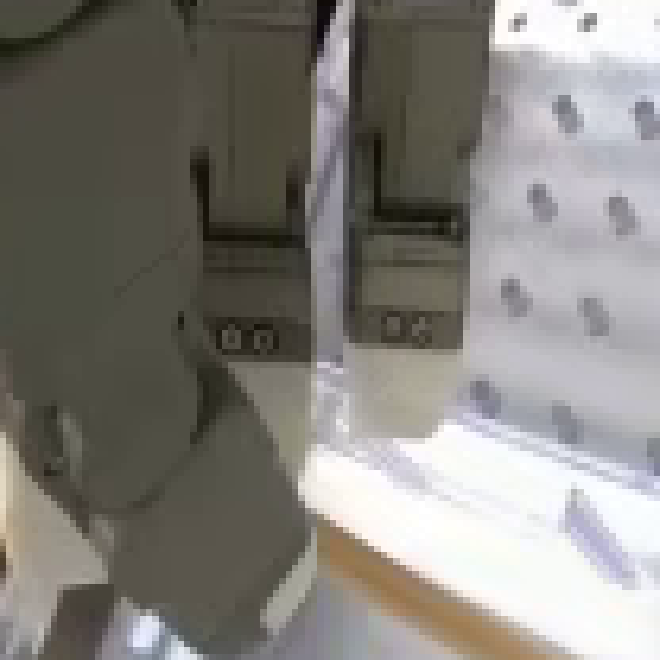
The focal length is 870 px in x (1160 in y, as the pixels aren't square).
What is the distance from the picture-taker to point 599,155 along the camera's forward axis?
267 millimetres

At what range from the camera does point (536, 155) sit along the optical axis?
28.3 centimetres

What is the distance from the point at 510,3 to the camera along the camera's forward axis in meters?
0.312

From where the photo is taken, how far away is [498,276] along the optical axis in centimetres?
27.6

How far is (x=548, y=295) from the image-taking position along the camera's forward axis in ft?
0.861

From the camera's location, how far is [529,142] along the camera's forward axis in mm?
285

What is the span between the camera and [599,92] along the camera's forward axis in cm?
27.5

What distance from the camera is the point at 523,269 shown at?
271 millimetres

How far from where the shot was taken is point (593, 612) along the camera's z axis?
0.214 meters
